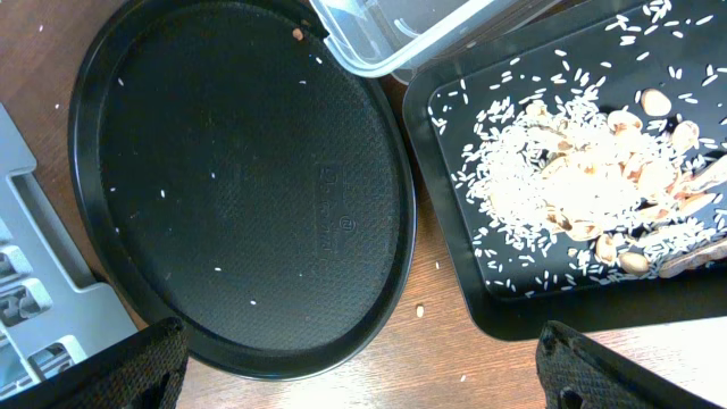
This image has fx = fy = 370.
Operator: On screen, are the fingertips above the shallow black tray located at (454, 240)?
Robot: No
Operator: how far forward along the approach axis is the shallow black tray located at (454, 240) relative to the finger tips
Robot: Around 15.9 centimeters
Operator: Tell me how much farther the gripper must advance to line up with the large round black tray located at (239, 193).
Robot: Around 23.9 centimeters
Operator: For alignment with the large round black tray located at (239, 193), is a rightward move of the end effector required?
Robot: No
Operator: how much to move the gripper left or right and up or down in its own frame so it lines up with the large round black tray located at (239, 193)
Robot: Left: 11.3 centimeters, then down: 6.2 centimeters
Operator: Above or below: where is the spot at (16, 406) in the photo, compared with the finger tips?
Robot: Below
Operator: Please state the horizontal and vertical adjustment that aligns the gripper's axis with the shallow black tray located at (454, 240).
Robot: Right: 6.7 centimeters, then down: 6.3 centimeters
